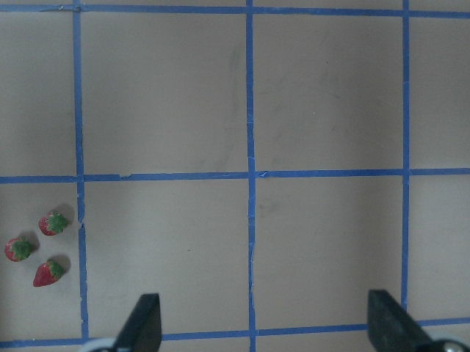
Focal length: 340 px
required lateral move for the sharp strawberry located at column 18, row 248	Left
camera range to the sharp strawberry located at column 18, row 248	453 mm
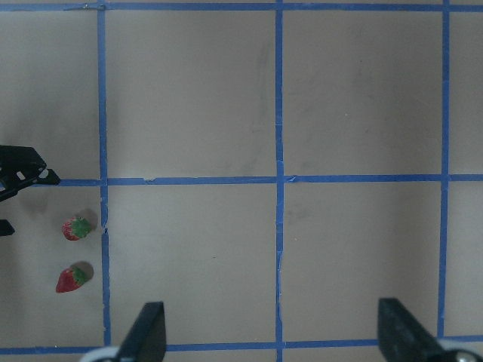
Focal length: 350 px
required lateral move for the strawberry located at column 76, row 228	Left
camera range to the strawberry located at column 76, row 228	467 mm
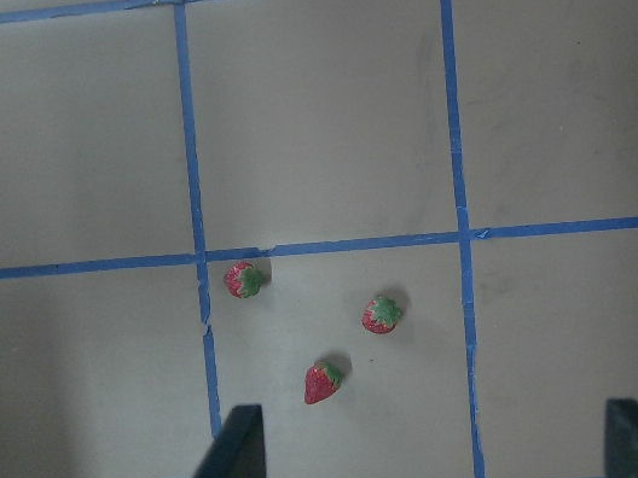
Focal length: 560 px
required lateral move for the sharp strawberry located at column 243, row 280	Left
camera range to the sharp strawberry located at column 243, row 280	496 mm
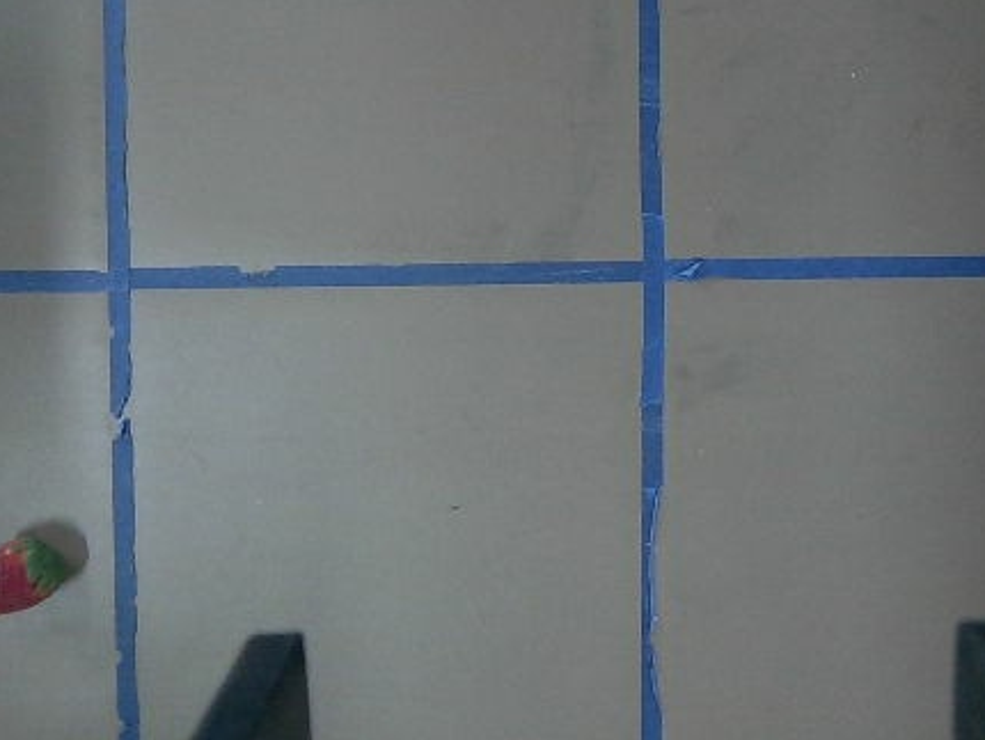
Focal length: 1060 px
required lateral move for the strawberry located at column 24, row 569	Left
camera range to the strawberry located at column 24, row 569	468 mm
